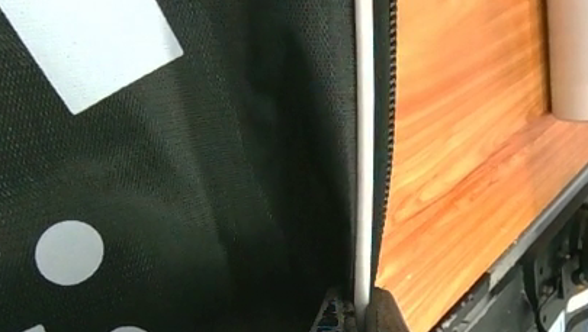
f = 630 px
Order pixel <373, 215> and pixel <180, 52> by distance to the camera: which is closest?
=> pixel <373, 215>
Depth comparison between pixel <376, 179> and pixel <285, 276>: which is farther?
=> pixel <285, 276>
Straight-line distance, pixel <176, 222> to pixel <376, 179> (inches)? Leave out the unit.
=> 1.9
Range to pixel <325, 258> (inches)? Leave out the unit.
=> 5.7
